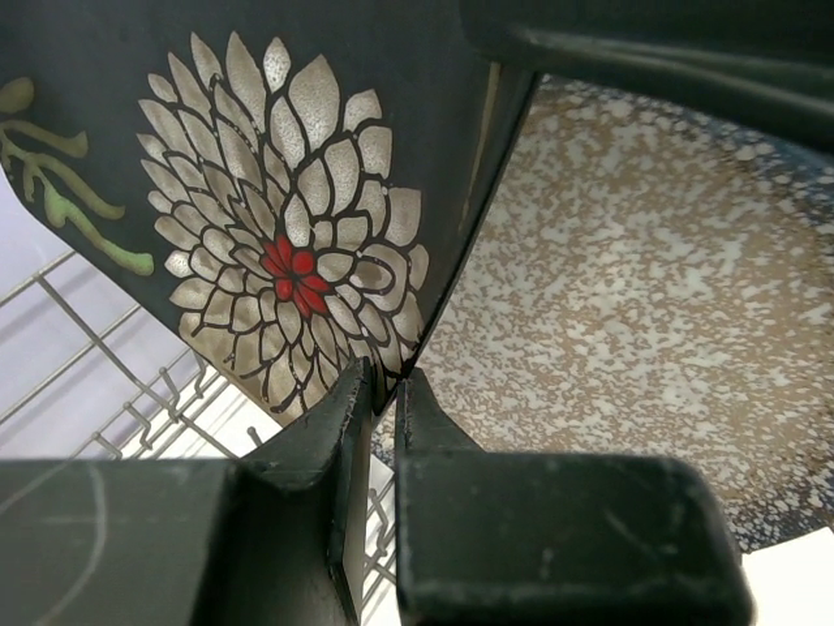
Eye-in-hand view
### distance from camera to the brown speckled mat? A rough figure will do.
Looks like 189 mm.

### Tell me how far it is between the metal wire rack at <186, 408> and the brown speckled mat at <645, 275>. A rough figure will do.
That's roughly 369 mm.

